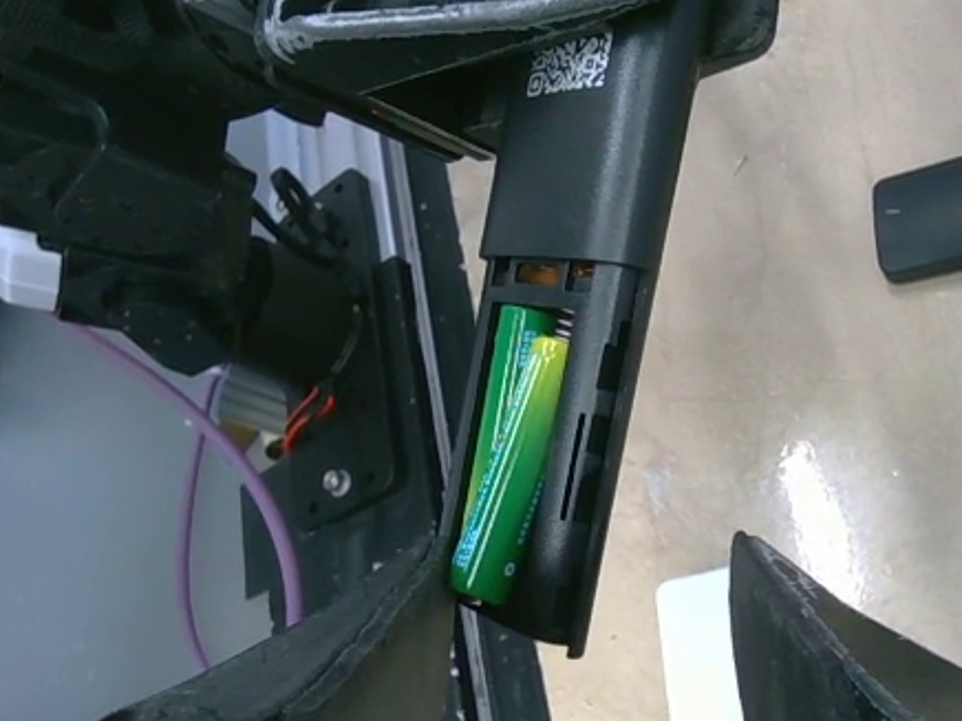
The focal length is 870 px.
Input: Depth of the QR label near (574, 65) from the viewer?
Output: ~0.137 meters
Input: Measure longest side of the green battery near (501, 517).
Output: ~0.043 meters
Input: Estimate how far from the lens the green battery near (501, 517) is.
Output: ~0.138 meters
